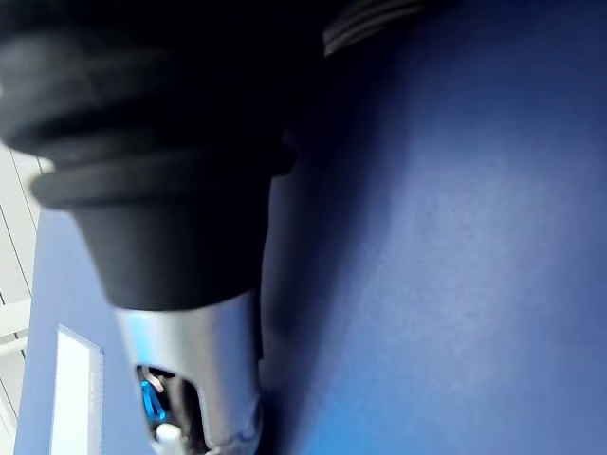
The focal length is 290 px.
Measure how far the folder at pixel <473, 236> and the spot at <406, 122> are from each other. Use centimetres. Approx. 4 cm
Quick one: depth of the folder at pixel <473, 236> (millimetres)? Approx. 89 mm
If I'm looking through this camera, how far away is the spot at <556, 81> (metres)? Approx. 0.06 m
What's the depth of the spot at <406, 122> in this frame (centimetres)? Approx. 8 cm
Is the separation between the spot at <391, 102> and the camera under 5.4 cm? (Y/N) N
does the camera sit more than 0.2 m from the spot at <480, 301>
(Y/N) N
